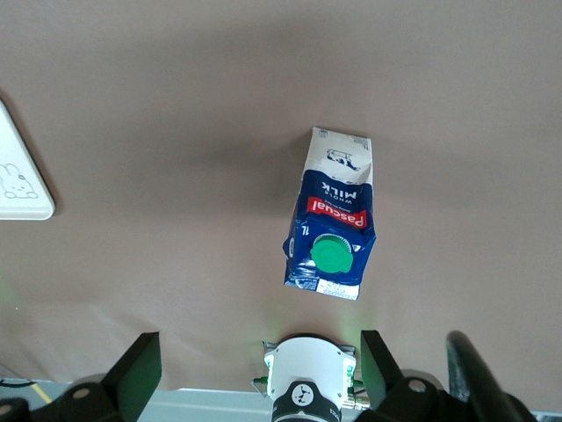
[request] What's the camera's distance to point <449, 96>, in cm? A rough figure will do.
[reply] The camera is 39 cm from point <449, 96>.
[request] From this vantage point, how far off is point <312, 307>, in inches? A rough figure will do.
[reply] The camera is 25 in from point <312, 307>.
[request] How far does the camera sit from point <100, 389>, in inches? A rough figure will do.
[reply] Depth: 4 in.
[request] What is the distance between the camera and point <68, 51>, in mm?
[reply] I'd say 419 mm.
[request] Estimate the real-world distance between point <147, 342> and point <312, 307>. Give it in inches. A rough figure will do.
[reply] About 20 in apart.
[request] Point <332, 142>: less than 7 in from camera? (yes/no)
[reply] No
